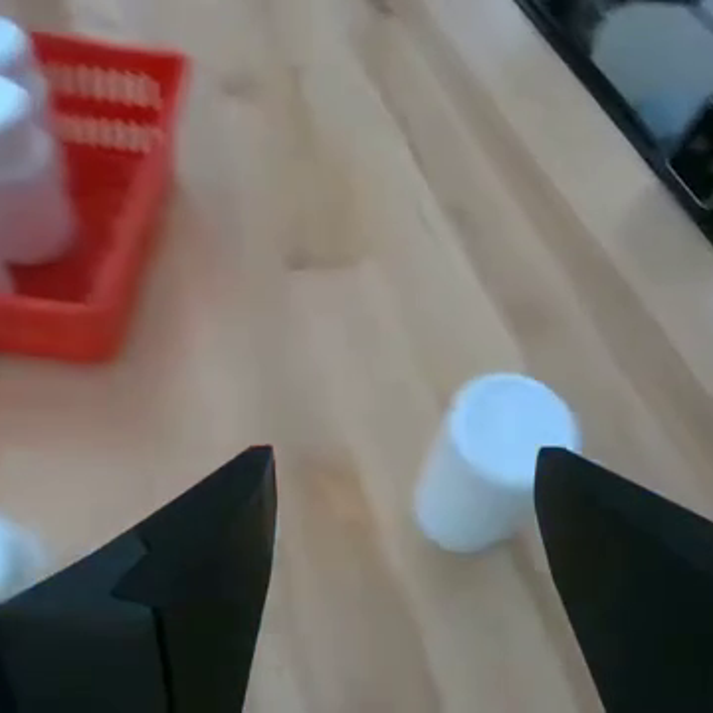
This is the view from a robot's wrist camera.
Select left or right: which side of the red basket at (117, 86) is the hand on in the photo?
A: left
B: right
B
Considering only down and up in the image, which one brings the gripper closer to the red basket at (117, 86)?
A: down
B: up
B
